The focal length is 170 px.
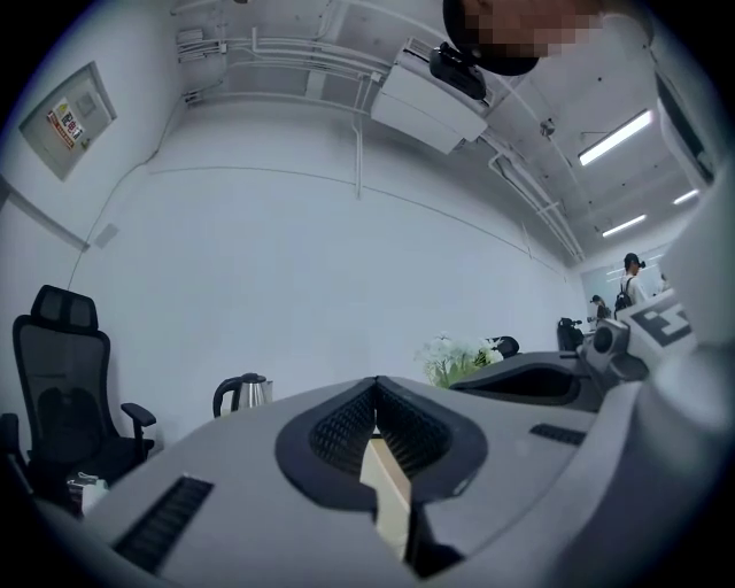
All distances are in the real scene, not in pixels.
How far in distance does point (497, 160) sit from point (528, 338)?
195.9 centimetres

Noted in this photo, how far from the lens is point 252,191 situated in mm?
809

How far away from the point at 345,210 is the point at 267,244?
490 millimetres

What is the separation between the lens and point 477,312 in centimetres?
121.4

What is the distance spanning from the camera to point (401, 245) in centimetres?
107.9

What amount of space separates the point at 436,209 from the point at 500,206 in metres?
1.34

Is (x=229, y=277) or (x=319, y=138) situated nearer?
(x=229, y=277)

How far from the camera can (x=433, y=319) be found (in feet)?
3.44

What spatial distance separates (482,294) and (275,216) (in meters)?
1.58

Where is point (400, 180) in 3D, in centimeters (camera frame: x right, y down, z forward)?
(24.5, -88.4, 121.5)

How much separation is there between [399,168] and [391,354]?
1417 millimetres

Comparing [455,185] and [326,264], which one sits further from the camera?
[455,185]

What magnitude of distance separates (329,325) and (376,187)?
3.211ft

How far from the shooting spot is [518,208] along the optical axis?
210.4cm

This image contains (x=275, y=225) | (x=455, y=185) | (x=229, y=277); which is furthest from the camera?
(x=455, y=185)

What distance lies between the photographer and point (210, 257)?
681 mm

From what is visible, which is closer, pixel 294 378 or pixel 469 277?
pixel 294 378

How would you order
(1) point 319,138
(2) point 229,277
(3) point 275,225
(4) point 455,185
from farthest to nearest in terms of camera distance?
(4) point 455,185 > (1) point 319,138 > (3) point 275,225 > (2) point 229,277

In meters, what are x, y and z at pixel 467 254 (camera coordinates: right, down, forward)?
(0.821, -0.322, 1.310)

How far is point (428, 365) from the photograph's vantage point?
0.36 m

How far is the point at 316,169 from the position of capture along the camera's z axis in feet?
3.21

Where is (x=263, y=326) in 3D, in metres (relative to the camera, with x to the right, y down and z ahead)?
(-0.489, 0.157, 0.725)

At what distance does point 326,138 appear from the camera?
41.86 inches
